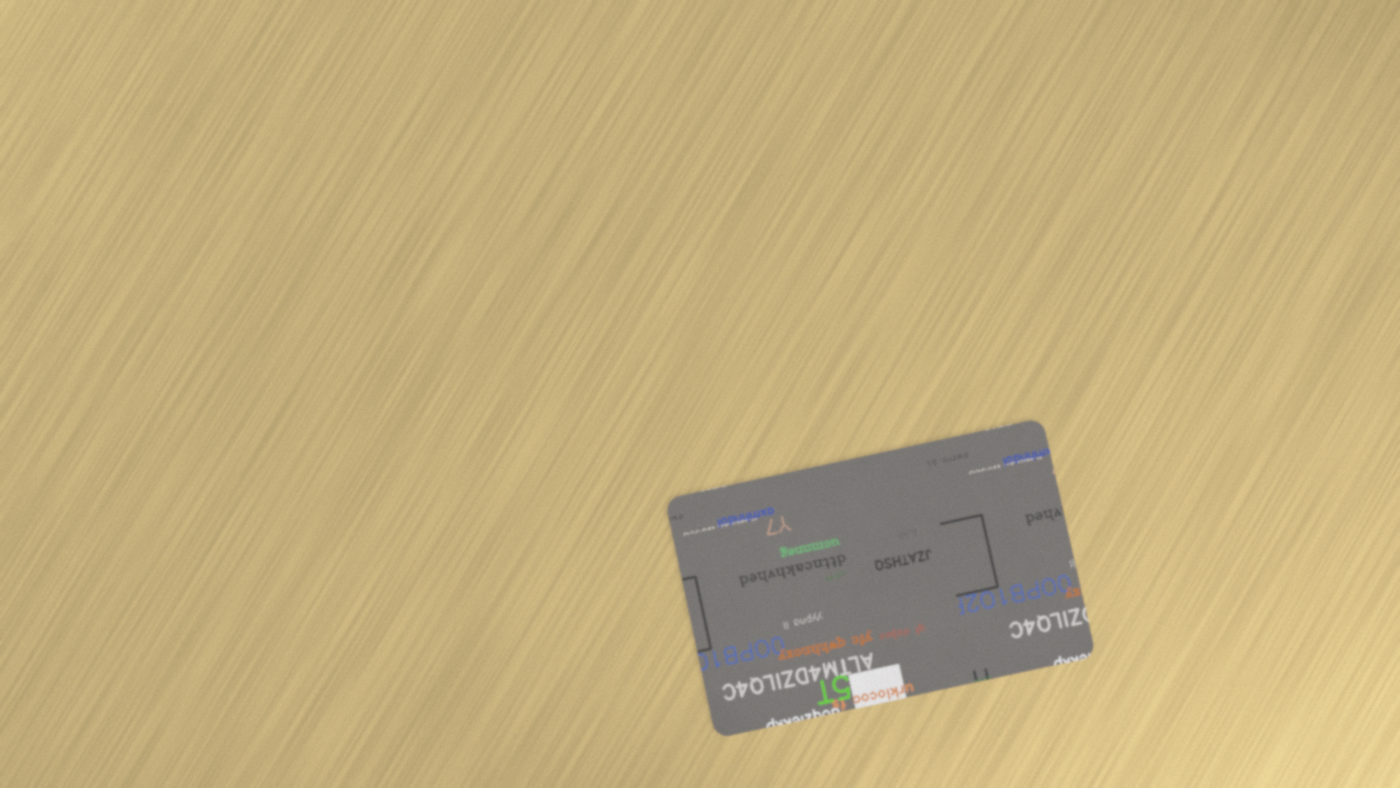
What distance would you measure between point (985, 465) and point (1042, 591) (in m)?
0.03

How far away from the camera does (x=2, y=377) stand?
50.4 cm

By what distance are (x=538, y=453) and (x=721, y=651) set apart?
0.06 meters

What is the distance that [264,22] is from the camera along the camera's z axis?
20.10 inches

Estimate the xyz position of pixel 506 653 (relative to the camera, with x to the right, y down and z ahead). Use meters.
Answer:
(-0.043, 0.057, 0.500)

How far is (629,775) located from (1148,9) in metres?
0.21

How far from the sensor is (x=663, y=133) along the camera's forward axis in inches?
20.02

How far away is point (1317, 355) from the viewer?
1.656 ft

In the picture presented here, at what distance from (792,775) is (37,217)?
21.0 centimetres

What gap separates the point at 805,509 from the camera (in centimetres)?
50.1

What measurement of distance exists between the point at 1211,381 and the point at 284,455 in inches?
8.16

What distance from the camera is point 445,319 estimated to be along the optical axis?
505 millimetres

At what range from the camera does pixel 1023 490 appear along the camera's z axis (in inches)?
19.75

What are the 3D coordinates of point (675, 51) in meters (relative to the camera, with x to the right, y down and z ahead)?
(-0.006, -0.077, 0.510)

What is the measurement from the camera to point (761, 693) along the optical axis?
49.8cm

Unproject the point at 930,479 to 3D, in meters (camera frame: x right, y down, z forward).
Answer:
(0.051, 0.019, 0.502)

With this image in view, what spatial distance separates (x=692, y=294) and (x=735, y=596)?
0.07m

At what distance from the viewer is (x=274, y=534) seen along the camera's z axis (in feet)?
1.65
